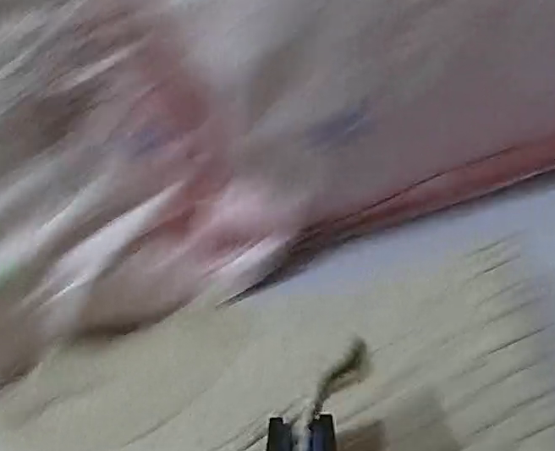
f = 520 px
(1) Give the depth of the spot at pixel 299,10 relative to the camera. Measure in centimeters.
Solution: 23.7 cm.
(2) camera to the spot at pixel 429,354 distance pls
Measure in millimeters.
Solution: 212 mm.
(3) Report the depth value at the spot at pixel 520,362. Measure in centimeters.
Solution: 19.1 cm.
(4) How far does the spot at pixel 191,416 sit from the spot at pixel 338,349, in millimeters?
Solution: 83 mm.
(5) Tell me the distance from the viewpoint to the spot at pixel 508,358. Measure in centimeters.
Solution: 19.4 cm.
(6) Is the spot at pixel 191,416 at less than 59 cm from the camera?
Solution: Yes.
